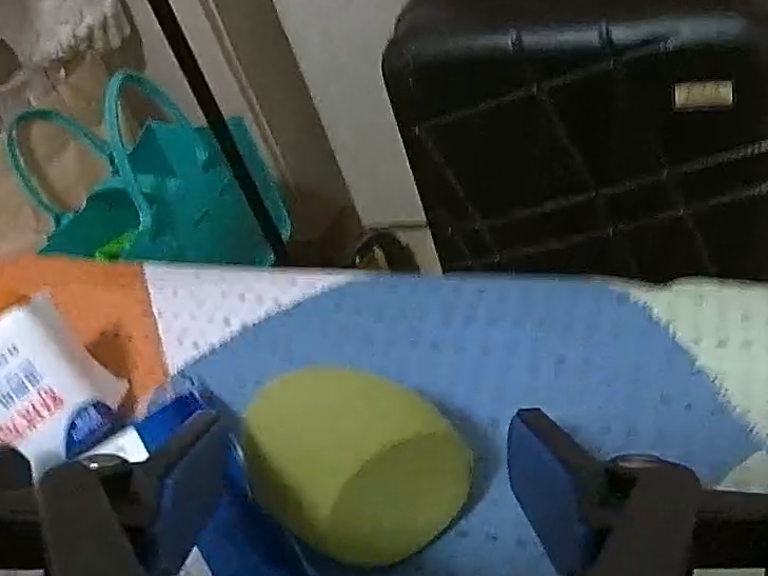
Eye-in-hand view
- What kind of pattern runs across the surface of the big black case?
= Crisscrossing lines
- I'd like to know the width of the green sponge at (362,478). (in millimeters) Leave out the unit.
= 49
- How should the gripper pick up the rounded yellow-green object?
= Close the jaws gently around its sides
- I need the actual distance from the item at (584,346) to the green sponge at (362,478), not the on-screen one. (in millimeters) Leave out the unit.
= 75
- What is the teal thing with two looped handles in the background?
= A bag
